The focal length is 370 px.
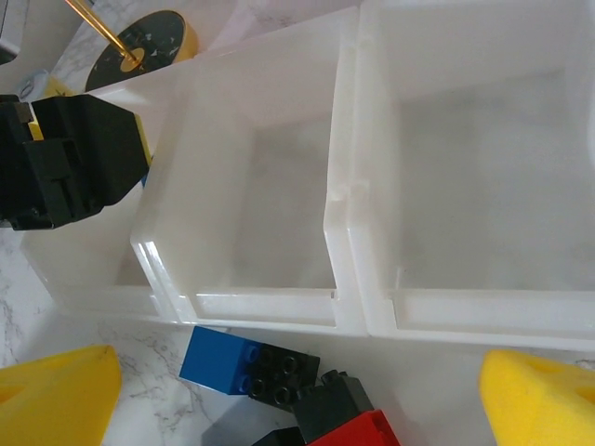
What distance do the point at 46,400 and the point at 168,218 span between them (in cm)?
15.5

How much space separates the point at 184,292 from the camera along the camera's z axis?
0.738 feet

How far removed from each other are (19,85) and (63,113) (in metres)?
0.34

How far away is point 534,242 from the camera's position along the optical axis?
0.644 feet

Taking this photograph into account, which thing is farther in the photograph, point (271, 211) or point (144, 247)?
point (271, 211)

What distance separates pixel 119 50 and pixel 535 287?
0.47m

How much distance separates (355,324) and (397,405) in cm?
5.0

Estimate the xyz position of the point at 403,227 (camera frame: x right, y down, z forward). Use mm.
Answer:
(66, 1, 230)

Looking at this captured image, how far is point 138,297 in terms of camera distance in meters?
0.25

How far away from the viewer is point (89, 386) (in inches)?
3.23

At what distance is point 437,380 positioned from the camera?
0.626ft

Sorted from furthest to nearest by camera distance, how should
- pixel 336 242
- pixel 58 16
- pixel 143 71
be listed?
pixel 58 16, pixel 143 71, pixel 336 242

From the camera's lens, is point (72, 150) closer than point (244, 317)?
Yes

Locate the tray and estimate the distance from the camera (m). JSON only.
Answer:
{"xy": [344, 232], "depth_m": 0.166}

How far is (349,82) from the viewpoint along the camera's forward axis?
0.634 ft

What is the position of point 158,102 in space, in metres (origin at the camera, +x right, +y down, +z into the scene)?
(-0.115, -0.103, 0.303)

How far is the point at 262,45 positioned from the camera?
0.25m

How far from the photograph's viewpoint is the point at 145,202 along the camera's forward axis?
0.719ft
